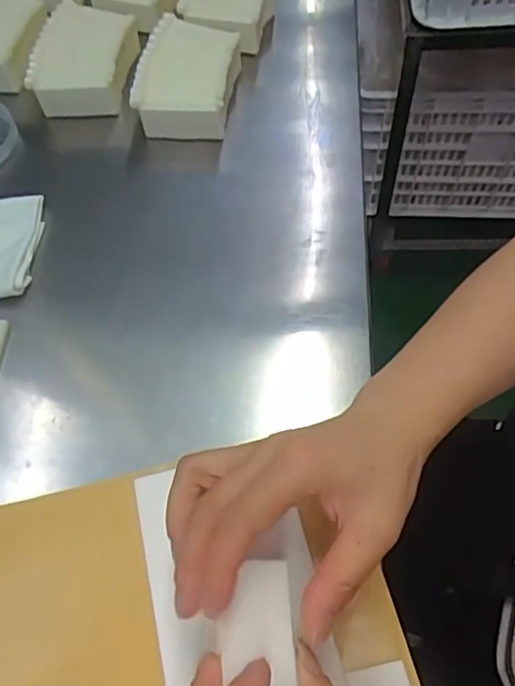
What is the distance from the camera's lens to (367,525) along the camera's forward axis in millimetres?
290

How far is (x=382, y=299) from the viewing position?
1.318 m

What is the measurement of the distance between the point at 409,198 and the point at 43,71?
83.5 cm

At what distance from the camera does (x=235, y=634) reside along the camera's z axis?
11.07 inches

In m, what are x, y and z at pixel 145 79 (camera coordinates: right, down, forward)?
(-0.098, -0.228, 0.529)

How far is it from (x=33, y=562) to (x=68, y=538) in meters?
0.026

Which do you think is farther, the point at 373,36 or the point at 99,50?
the point at 373,36

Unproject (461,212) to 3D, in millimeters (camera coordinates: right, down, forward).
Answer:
(404, -258, 1240)

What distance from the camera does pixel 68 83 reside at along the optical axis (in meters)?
0.549

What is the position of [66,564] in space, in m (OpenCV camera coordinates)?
(-0.122, 0.142, 0.374)

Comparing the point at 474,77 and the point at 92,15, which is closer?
the point at 92,15

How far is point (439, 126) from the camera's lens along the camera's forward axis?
3.479 feet

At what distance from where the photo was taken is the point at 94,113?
0.571 metres

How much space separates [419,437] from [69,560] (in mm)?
230

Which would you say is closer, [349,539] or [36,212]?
[349,539]

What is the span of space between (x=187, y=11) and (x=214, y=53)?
0.076 metres

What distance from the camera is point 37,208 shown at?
1.662ft

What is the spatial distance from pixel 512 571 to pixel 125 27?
1.862 ft

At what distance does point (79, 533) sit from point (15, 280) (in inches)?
8.05

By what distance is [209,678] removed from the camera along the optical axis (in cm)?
27.2

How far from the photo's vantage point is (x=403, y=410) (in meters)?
0.334

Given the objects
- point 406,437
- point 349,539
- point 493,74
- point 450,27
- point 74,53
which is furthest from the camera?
point 493,74

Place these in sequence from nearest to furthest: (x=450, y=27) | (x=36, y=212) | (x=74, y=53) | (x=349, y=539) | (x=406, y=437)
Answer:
(x=349, y=539) → (x=406, y=437) → (x=36, y=212) → (x=74, y=53) → (x=450, y=27)
